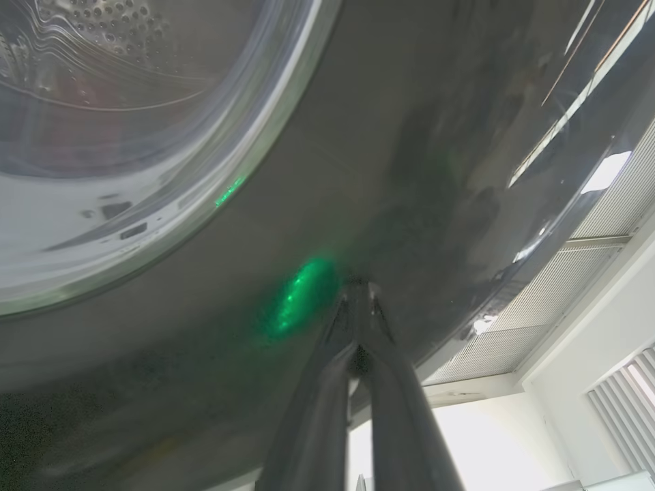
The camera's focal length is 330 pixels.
The real-world distance between pixel (610, 425) and pixel (651, 242) is approximately 1.14m.
Of pixel (651, 242) and pixel (582, 364), the one farther from the camera is pixel (582, 364).
The estimated distance from pixel (582, 364) to pixel (626, 408) is 0.34m.
